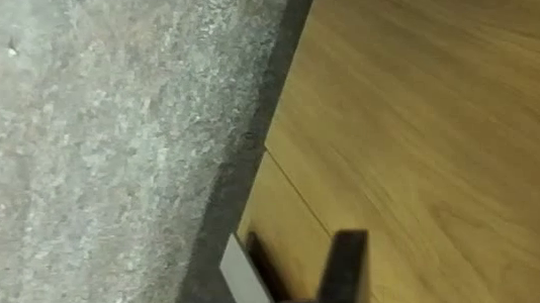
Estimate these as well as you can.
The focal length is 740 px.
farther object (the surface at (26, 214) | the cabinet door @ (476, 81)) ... The surface at (26, 214).
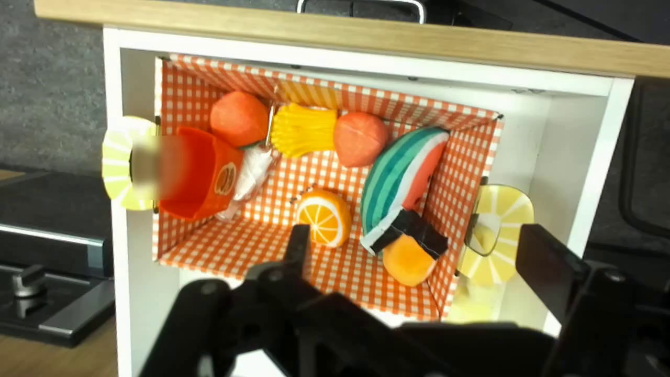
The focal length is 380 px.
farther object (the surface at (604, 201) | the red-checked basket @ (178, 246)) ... The surface at (604, 201).
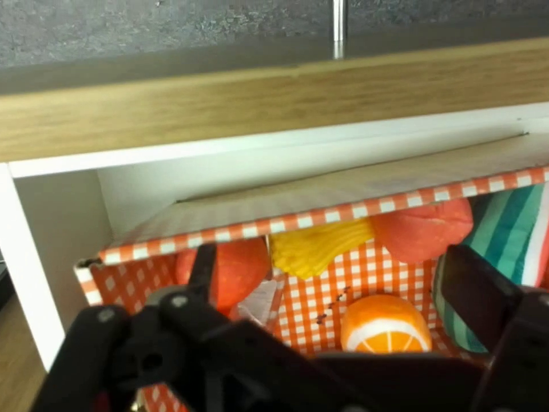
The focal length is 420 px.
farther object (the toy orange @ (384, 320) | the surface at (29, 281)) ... The toy orange @ (384, 320).
